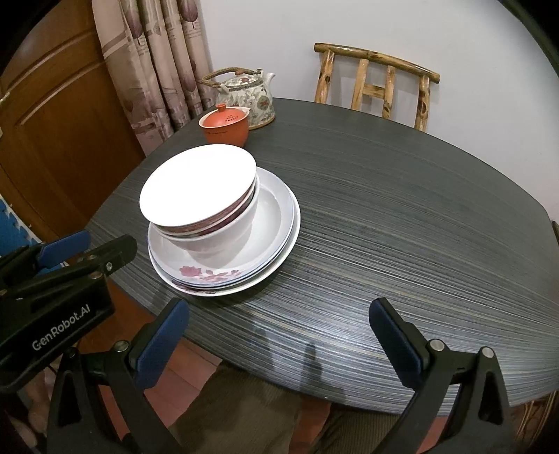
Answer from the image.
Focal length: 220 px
> Is it the point at (x=372, y=337) or the plates @ (x=280, y=224) that's closer to the camera?
The point at (x=372, y=337).
> Between the point at (x=184, y=112) and the point at (x=249, y=52), which is further from where the shot was taken?
The point at (x=184, y=112).
> Next: depth of the point at (x=212, y=349) minus depth of the point at (x=167, y=324). No need to be exact.
~4in.
